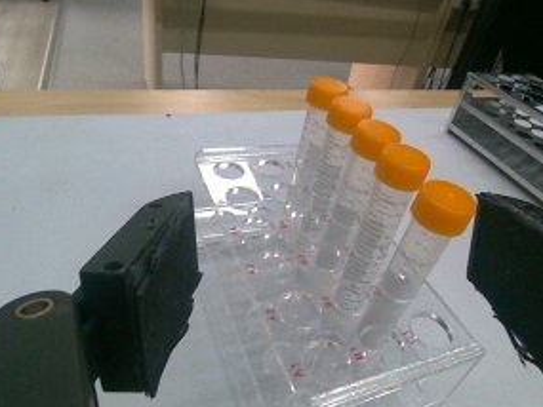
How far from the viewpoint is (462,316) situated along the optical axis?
26.2 cm

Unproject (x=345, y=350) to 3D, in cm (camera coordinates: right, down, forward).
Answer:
(2.8, 5.5, 15.1)

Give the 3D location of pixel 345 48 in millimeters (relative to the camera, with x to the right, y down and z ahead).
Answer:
(302, -626, 1669)

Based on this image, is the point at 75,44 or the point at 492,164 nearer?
the point at 492,164

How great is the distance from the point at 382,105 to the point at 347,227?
1.327ft

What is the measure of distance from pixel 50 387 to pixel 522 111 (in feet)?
1.469

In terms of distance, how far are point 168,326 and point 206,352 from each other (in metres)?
0.151

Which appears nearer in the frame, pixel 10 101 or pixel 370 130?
pixel 370 130

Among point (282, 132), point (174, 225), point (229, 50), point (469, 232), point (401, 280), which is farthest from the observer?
point (229, 50)

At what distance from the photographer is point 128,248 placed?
0.239ft

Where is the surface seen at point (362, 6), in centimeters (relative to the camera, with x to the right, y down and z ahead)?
(35.0, -75.0, 157.1)

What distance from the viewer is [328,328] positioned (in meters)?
0.157

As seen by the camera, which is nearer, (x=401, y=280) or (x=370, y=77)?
(x=401, y=280)

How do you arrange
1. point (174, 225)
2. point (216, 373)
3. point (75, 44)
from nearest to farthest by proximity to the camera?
point (174, 225)
point (216, 373)
point (75, 44)

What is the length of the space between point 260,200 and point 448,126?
13.79 inches

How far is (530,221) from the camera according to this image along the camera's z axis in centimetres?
7.9

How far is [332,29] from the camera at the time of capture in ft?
5.268

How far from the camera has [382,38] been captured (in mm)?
1671

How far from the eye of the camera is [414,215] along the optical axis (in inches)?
5.88

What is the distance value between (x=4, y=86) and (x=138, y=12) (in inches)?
58.10

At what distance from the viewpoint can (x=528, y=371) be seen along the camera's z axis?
234mm

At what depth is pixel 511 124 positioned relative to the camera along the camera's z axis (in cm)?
41.0

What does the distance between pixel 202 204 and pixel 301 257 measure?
14.6cm
